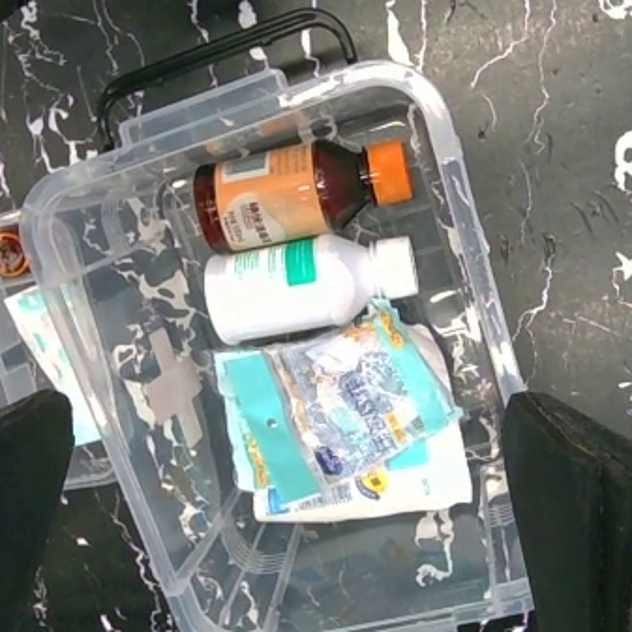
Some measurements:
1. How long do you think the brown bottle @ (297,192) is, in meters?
approx. 0.099 meters
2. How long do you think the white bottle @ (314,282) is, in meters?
approx. 0.100 meters
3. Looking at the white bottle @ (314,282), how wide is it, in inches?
approx. 1.7 inches
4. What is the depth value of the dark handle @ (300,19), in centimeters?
approx. 35.9 centimeters
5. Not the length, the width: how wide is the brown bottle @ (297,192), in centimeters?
approx. 4.1 centimeters
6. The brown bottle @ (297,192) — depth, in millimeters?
approx. 335 millimeters
